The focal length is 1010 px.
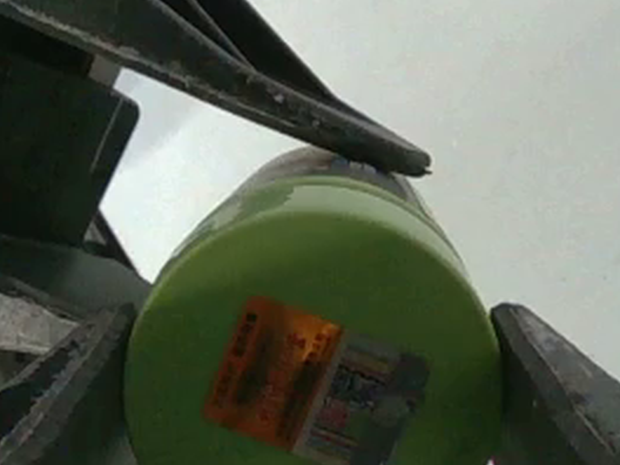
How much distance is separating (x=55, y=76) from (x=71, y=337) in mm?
111

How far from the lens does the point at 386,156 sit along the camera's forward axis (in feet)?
0.639

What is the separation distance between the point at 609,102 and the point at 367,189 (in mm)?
338

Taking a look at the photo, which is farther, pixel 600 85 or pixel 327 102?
pixel 600 85

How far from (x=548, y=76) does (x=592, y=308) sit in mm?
111

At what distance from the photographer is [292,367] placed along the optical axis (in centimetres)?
12.6

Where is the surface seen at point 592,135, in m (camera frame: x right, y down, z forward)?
(0.128, -0.044, 0.455)

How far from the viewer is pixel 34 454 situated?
0.090 m

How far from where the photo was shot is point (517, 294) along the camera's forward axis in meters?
0.455

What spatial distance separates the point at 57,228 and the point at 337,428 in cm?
13.5

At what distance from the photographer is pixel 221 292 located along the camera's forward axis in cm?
12.4

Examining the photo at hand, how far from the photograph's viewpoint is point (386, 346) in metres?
0.125

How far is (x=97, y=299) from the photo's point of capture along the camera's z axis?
212mm

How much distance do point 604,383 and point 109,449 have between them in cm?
5.6

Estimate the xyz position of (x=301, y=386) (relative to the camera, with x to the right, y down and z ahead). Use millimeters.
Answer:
(-1, 19, 126)

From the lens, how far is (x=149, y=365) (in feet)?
0.413

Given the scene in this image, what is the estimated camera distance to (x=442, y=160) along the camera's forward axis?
0.483 m

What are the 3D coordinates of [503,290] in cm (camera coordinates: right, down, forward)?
(8.8, 2.6, 45.8)
